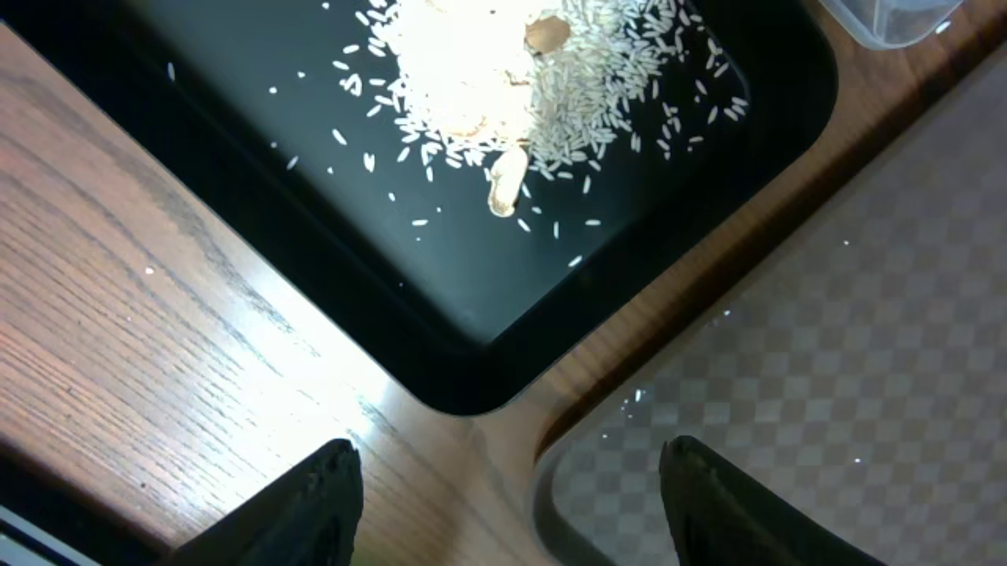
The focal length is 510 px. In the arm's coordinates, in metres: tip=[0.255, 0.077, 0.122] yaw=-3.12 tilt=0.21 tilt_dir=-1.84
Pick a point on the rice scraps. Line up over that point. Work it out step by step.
Rice scraps: pixel (520, 63)
Spot straight below the gripper: (487, 286)
Offset right in the image ≈ 0.012 m
Offset up in the image ≈ 0.089 m
Image right, in the arm's axes = (cos(yaw), sin(yaw)) = (cos(-3.12), sin(-3.12)) = (-1.000, -0.022)
Image up, in the arm's axes = (-sin(yaw), cos(yaw)) = (0.022, -1.000)
Move = offset right × image right + offset up × image up = 0.012 × (-1.000, -0.022) + 0.089 × (0.022, -1.000) = (-0.010, -0.089) m
Goal = tip + move = (0.255, 0.077) + (-0.010, -0.089) = (0.245, -0.012) m
Length of the move = √((-0.010)² + (-0.089)²) = 0.090 m
Lined up before moving (within 0.02 m)? 0.090 ≥ 0.02, so no
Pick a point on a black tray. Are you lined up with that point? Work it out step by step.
Black tray: pixel (236, 173)
Spot straight below the gripper: (487, 286)
Offset right in the image ≈ -0.097 m
Offset up in the image ≈ 0.047 m
Image right, in the arm's axes = (cos(yaw), sin(yaw)) = (cos(-3.12), sin(-3.12)) = (-1.000, -0.022)
Image up, in the arm's axes = (-sin(yaw), cos(yaw)) = (0.022, -1.000)
Move = offset right × image right + offset up × image up = -0.097 × (-1.000, -0.022) + 0.047 × (0.022, -1.000) = (0.098, -0.045) m
Goal = tip + move = (0.255, 0.077) + (0.098, -0.045) = (0.353, 0.032) m
Length of the move = √(0.098² + (-0.045)²) = 0.108 m
Lined up (within 0.02 m)? 0.108 ≥ 0.02, so no
